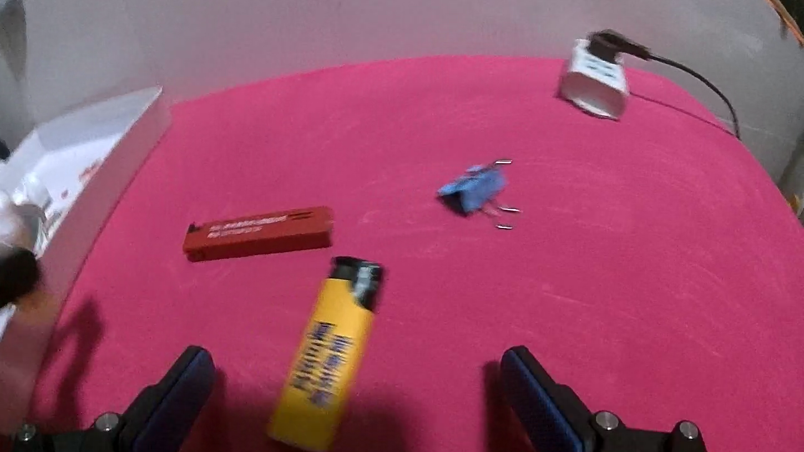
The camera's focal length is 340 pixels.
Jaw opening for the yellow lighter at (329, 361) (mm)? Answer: 22 mm
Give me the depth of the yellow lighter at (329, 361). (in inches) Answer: 4.5 in
